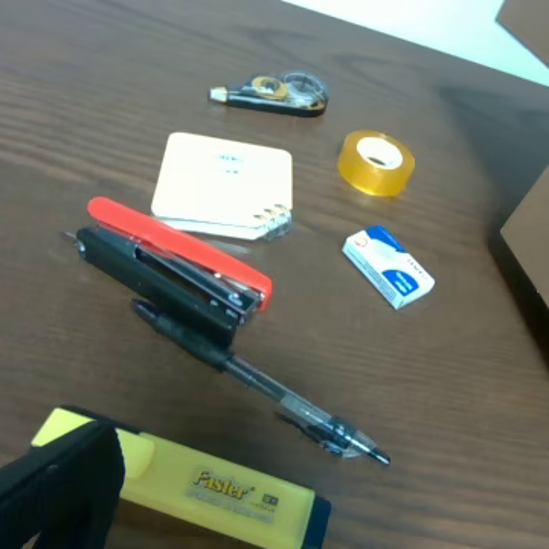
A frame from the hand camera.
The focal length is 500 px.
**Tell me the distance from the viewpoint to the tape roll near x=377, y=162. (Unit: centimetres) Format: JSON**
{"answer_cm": 35.9}

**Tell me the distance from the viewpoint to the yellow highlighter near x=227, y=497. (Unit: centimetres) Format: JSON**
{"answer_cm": 19.1}

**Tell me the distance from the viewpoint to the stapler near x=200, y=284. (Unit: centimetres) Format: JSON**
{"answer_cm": 24.2}

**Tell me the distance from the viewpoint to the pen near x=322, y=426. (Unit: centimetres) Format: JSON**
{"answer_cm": 22.7}

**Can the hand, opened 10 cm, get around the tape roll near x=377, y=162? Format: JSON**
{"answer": true}

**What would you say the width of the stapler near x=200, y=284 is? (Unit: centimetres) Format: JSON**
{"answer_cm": 4.0}

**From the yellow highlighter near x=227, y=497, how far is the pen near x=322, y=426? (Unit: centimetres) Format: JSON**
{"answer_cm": 5.3}

